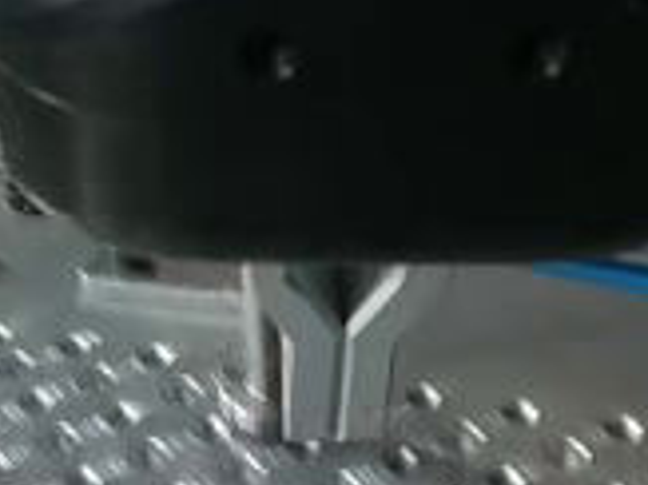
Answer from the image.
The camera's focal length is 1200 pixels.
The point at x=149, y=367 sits 27 cm from the camera.
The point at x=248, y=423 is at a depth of 25 cm.
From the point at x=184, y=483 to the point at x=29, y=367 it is 5 cm.
